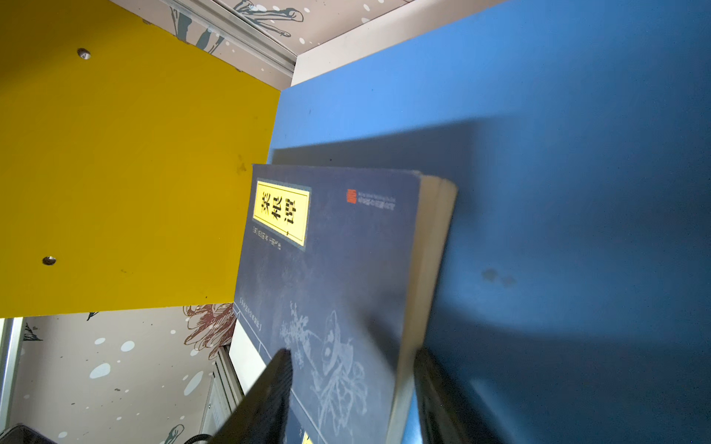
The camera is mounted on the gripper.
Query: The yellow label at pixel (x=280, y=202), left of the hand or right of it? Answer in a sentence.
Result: I'd say left.
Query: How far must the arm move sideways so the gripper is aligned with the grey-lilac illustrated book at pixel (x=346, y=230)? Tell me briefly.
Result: 0.002 m left, approximately.
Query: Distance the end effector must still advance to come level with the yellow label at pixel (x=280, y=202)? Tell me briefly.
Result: Still 0.104 m.
